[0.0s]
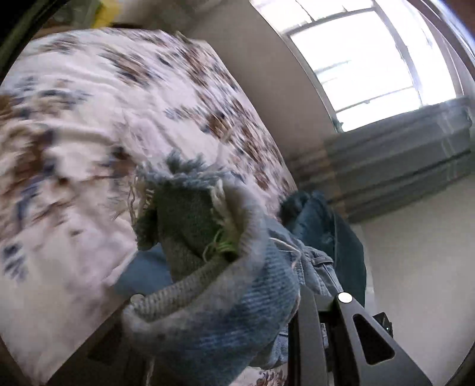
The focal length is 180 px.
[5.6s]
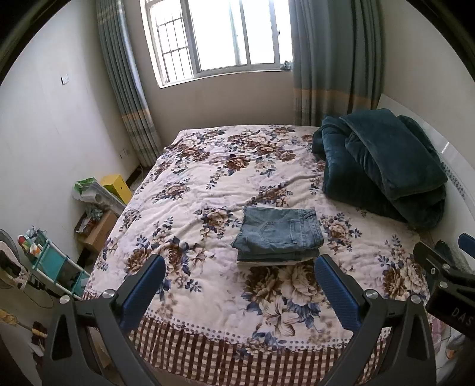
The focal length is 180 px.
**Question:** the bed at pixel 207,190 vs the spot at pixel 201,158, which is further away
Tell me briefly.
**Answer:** The spot at pixel 201,158 is the farther one.

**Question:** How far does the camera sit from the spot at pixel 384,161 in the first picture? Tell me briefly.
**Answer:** 53.3 cm, roughly.

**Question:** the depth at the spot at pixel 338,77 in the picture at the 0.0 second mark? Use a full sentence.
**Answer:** The camera is 53.2 cm from the spot at pixel 338,77 in the picture at the 0.0 second mark.

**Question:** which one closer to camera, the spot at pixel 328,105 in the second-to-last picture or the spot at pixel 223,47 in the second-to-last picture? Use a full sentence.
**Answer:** I'd say the spot at pixel 223,47 in the second-to-last picture.

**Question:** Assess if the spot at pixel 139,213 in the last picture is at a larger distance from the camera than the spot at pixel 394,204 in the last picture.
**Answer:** yes

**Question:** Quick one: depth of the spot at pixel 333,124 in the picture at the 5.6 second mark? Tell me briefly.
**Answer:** It's 55.6 cm away.

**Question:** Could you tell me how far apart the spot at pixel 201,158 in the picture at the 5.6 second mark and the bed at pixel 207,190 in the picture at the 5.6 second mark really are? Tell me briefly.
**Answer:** That's roughly 19.6 cm.

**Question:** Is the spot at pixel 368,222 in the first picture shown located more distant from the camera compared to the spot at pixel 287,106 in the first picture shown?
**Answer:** yes

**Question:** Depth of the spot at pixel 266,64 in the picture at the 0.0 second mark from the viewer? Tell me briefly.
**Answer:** 51.7 cm.

